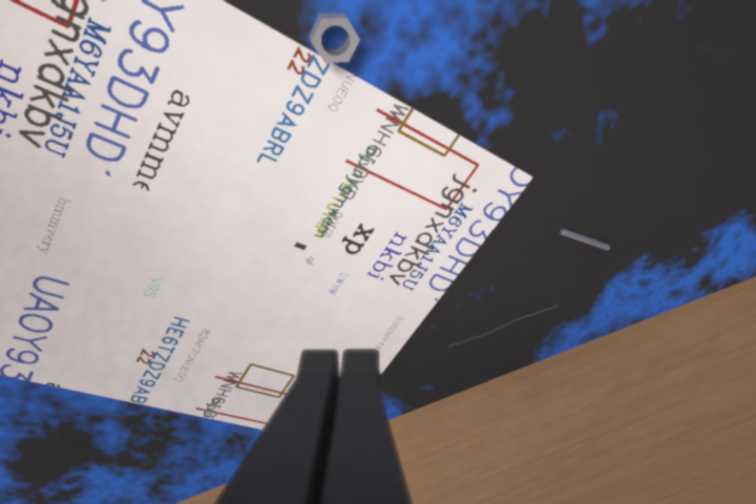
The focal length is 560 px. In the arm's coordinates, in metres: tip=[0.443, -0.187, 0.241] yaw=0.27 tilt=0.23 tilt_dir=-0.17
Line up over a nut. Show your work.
Nut: pixel (338, 53)
Where the gripper would land: (293, 105)
Error right in the image ≈ 0.019 m
Error up in the image ≈ 0.022 m
Image right, in the arm's axes = (cos(yaw), sin(yaw)) = (cos(0.27), sin(0.27)) = (0.964, 0.267)
Image up, in the arm's axes = (-sin(yaw), cos(yaw)) = (-0.267, 0.964)
Move = error right × image right + error up × image up = 0.019 × (0.964, 0.267) + 0.022 × (-0.267, 0.964) = (0.012, 0.026) m
New position = tip + move = (0.443, -0.187) + (0.012, 0.026) = (0.455, -0.161) m
Length of the move = √(0.012² + 0.026²) = 0.029 m
Lined up already (within 0.02 m)? 0.029 ≥ 0.02, so no
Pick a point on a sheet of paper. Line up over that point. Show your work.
Sheet of paper: pixel (191, 204)
Where the gripper would land: (293, 105)
Error right in the image ≈ -0.049 m
Error up in the image ≈ -0.041 m
Image right, in the arm's axes = (cos(yaw), sin(yaw)) = (cos(0.27), sin(0.27)) = (0.964, 0.267)
Image up, in the arm's axes = (-sin(yaw), cos(yaw)) = (-0.267, 0.964)
Move = error right × image right + error up × image up = -0.049 × (0.964, 0.267) + (-0.041) × (-0.267, 0.964) = (-0.036, -0.053) m
New position = tip + move = (0.443, -0.187) + (-0.036, -0.053) = (0.407, -0.240) m
Length of the move = √((-0.036)² + (-0.053)²) = 0.064 m
Lined up already (within 0.02 m)? 0.064 ≥ 0.02, so no
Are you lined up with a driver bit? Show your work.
Driver bit: pixel (584, 239)
Where the gripper would land: (293, 105)
Error right in the image ≈ 0.147 m
Error up in the image ≈ -0.084 m
Image right, in the arm's axes = (cos(yaw), sin(yaw)) = (cos(0.27), sin(0.27)) = (0.964, 0.267)
Image up, in the arm's axes = (-sin(yaw), cos(yaw)) = (-0.267, 0.964)
Move = error right × image right + error up × image up = 0.147 × (0.964, 0.267) + (-0.084) × (-0.267, 0.964) = (0.164, -0.042) m
New position = tip + move = (0.443, -0.187) + (0.164, -0.042) = (0.607, -0.229) m
Length of the move = √(0.164² + (-0.042)²) = 0.169 m
Lined up (within 0.02 m)? 0.169 ≥ 0.02, so no
